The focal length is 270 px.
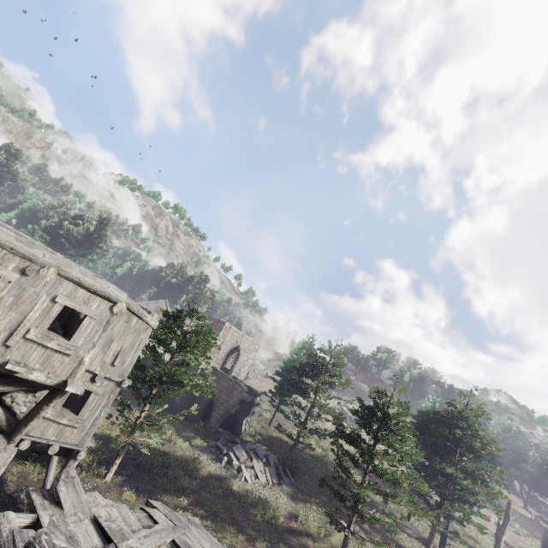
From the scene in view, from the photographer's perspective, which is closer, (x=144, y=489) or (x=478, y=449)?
(x=144, y=489)

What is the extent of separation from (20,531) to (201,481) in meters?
14.2

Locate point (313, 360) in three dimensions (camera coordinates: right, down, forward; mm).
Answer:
(3528, 7702, 24281)

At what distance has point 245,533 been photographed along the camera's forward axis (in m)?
13.3

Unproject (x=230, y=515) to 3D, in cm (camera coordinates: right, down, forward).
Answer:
(-229, 1277, 1452)

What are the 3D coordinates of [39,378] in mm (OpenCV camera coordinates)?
(-6844, 3040, 8008)

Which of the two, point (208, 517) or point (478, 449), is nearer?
point (208, 517)

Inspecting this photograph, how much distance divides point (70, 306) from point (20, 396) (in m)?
4.11

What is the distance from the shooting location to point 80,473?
1395 centimetres

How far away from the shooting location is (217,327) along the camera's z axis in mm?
29766

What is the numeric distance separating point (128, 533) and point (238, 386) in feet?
64.4

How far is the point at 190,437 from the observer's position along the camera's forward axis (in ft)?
73.0

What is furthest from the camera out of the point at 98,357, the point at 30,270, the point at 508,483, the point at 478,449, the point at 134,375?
the point at 508,483

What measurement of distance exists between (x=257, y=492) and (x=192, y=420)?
10568mm

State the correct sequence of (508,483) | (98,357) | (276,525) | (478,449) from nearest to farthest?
(98,357), (276,525), (478,449), (508,483)

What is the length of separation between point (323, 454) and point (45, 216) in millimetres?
60859

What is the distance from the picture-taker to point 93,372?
10.9 m

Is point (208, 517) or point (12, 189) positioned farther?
point (12, 189)

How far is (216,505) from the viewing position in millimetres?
14750

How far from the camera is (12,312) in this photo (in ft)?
25.2

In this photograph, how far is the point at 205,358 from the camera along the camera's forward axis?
16578 mm

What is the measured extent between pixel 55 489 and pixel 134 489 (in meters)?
9.83

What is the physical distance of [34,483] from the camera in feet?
40.5
